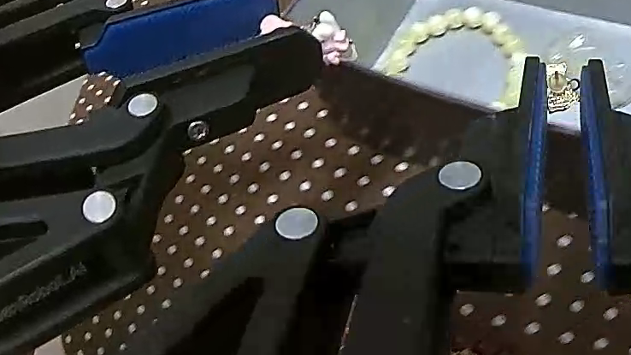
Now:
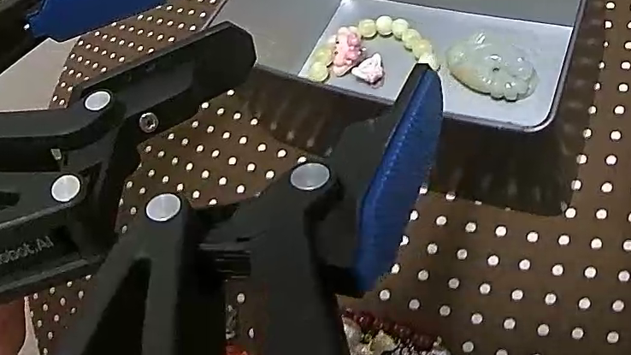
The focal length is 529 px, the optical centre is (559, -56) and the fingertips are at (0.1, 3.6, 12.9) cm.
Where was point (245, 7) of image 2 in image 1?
out of view
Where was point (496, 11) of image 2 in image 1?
[592, 11]
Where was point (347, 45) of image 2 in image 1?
[431, 35]
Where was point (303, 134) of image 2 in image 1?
[378, 132]
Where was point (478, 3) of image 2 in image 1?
[572, 2]
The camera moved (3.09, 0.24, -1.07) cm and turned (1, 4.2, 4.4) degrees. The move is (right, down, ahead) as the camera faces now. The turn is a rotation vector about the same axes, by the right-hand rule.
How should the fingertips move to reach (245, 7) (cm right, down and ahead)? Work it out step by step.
Match in image 1: out of view, so can't triangulate
Estimated depth ≈ 19.2 cm
Right of the camera ≈ -13.1 cm
Down from the camera ≈ 2.6 cm
Offset = (right, down, depth) − fingertips = (-13.1, 2.6, 19.2) − (0.1, 3.6, 12.9) = (-13.2, -1.0, 6.3) cm
Between the fingers? no
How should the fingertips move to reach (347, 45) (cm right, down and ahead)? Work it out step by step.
Match in image 1: (431, 35)
Lens distortion: too large to triangulate
Estimated depth ≈ 23.4 cm
Right of the camera ≈ -10.1 cm
Down from the camera ≈ 4.8 cm
Offset = (right, down, depth) − fingertips = (-10.1, 4.8, 23.4) − (0.1, 3.6, 12.9) = (-10.2, 1.2, 10.5) cm
Between the fingers? no
